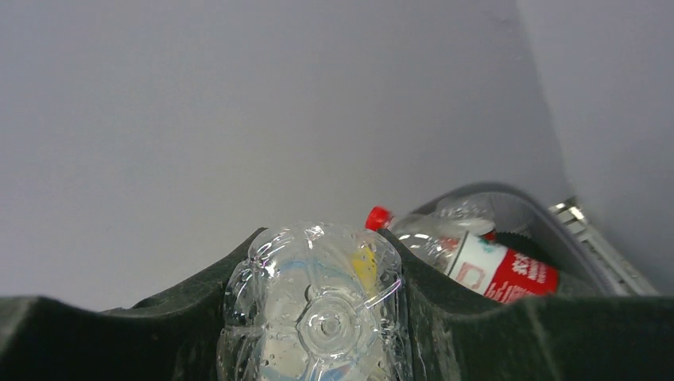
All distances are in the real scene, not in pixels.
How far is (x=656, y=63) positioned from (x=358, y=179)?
35.8 centimetres

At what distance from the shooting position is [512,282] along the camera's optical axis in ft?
1.021

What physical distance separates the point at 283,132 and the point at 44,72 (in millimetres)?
275

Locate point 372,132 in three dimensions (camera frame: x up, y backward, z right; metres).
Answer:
(0.087, -0.493, 0.047)

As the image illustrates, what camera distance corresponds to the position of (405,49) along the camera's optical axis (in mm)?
430

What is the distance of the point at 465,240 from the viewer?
347 mm

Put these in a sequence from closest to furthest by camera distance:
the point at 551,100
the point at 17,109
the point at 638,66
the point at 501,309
1. the point at 501,309
2. the point at 638,66
3. the point at 17,109
4. the point at 551,100

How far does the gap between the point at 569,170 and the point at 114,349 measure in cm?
68.6

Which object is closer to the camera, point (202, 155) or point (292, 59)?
point (292, 59)

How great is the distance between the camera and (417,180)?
1.827ft

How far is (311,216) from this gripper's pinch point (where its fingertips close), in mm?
427

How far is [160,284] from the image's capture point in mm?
629

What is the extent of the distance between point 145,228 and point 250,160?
0.698ft

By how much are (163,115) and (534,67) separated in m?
0.493

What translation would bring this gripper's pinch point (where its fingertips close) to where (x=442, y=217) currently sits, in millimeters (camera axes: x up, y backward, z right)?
(-10, -248, 125)

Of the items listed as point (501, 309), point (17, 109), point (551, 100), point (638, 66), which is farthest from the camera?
point (551, 100)

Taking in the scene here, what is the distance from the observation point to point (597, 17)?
305 mm

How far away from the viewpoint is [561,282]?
314mm

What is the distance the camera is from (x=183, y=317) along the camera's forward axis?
0.061 m

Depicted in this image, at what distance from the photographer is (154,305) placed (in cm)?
7.1

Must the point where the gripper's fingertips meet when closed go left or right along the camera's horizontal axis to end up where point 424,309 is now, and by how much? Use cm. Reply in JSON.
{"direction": "right", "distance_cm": 2.3}

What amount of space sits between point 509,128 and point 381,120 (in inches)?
7.87

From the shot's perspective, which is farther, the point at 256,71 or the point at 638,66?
the point at 256,71

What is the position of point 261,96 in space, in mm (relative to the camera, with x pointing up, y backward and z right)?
(124, -441, -99)

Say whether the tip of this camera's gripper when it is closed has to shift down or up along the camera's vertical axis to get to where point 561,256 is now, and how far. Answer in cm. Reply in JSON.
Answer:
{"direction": "down", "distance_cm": 4.6}

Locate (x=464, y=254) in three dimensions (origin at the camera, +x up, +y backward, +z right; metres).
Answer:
(-0.061, -0.338, 0.123)

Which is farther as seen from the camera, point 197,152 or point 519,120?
point 519,120
